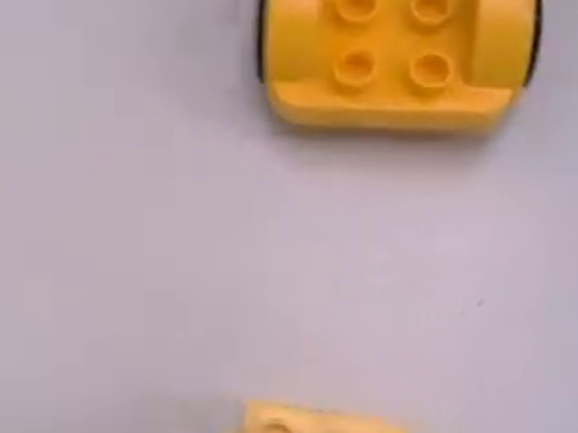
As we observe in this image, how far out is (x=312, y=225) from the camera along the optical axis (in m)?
0.18

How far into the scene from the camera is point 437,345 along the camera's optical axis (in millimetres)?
168

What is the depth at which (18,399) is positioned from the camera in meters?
0.17

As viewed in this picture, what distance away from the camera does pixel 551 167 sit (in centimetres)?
18.1

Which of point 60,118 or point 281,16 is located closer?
point 281,16

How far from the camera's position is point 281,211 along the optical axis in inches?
7.05

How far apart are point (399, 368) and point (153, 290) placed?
5.7cm

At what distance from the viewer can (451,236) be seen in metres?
0.18

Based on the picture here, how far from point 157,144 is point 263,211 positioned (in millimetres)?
32

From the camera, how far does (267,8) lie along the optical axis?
0.17 metres

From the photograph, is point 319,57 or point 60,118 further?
point 60,118

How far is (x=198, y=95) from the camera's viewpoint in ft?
0.62

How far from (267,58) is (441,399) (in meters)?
0.08

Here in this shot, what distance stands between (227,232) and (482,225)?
0.06 metres

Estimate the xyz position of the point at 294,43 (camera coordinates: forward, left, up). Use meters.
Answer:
(0.164, -0.001, 0.037)

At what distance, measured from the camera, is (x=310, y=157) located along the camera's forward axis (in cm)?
18.3

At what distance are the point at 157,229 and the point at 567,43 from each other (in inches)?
4.26

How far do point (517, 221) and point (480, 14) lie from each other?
47 millimetres

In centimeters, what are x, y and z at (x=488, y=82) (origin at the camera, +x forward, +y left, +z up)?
(16.5, -4.1, 2.8)

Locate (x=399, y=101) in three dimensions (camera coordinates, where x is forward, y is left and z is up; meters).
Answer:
(0.166, -0.023, 0.025)

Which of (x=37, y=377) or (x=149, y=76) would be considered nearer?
(x=37, y=377)
